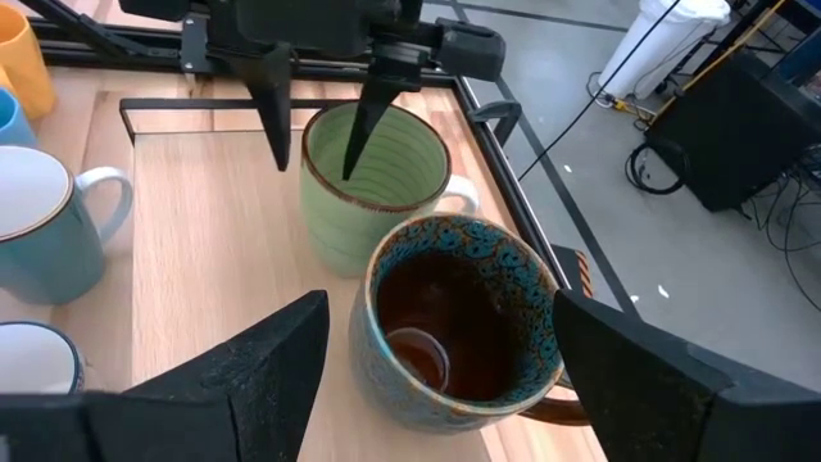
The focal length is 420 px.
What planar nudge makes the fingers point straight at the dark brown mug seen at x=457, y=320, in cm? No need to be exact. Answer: It needs 2 cm right and 9 cm down.
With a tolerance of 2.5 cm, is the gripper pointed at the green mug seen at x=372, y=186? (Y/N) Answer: N
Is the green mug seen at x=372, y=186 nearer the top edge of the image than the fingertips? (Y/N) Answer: Y.
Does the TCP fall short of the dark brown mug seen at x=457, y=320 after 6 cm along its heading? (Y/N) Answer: Y
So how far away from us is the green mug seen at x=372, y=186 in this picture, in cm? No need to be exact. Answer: Its depth is about 30 cm.
